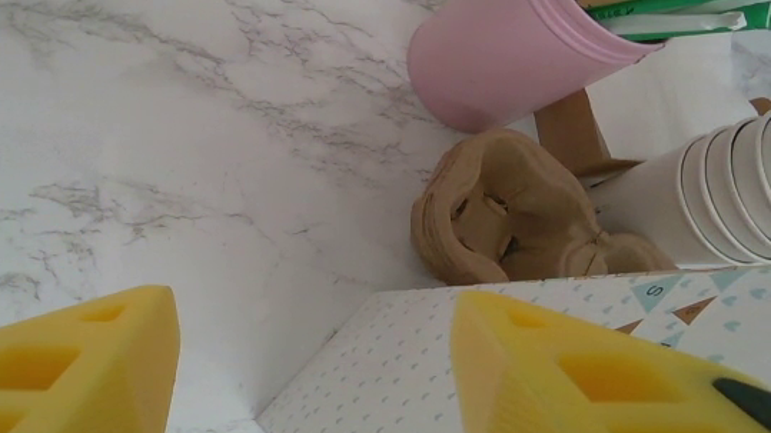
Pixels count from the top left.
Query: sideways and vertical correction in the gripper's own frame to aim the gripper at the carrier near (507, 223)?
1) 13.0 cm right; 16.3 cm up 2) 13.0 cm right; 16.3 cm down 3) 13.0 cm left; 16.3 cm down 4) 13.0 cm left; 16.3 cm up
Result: 2)
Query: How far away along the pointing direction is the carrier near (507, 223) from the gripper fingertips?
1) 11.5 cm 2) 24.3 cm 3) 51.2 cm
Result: 2)
